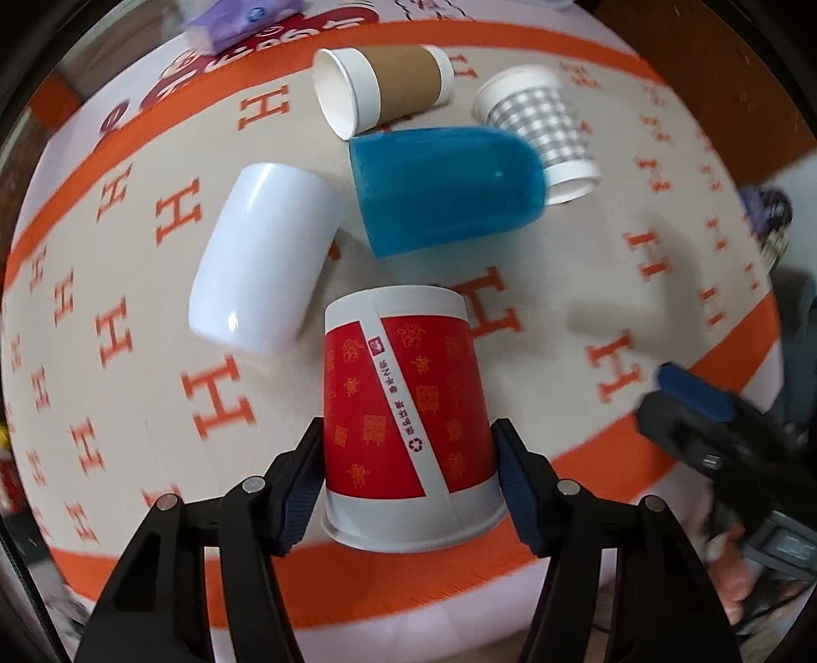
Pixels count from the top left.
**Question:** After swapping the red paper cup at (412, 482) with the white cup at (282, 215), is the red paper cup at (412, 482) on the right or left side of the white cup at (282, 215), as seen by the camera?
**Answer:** left

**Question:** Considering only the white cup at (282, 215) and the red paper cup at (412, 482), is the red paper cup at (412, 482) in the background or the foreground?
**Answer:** the foreground

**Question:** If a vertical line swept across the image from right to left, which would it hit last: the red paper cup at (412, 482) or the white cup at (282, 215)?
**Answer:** the white cup

